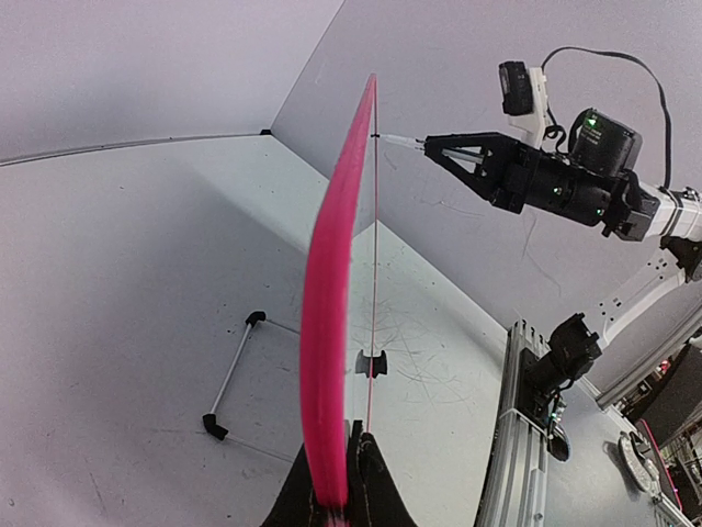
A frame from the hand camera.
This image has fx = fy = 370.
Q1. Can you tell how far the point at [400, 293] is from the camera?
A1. approximately 62.4 cm

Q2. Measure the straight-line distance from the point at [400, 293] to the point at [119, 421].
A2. approximately 47.8 cm

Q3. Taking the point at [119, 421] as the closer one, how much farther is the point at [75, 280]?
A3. approximately 6.6 cm

